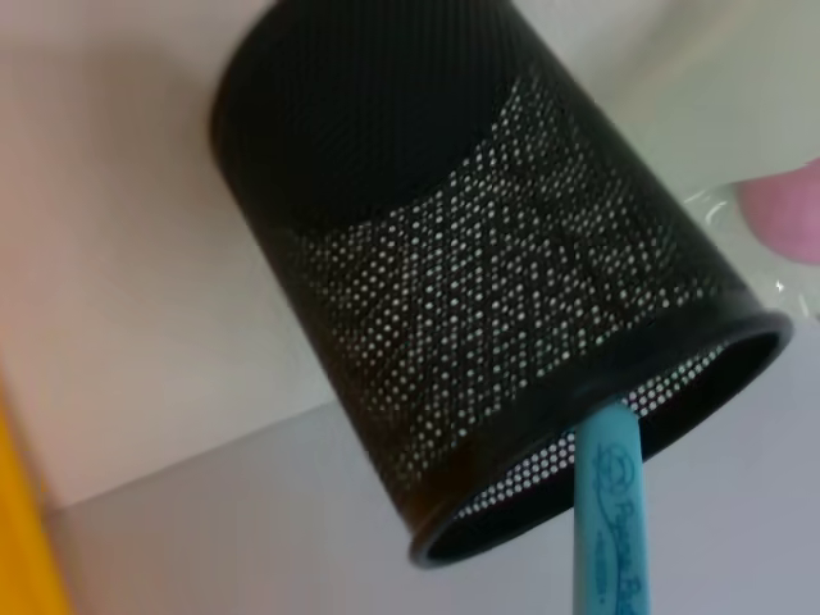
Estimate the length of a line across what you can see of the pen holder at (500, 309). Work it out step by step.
Actual size ≈ 7.2 cm
Opposite edges: (298, 317), (634, 152)
Apparent size = √((634 − 298)² + (317 − 152)²) = 374 px
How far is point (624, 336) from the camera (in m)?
0.116
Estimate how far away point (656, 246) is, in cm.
12.8
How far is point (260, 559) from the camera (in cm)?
29.2
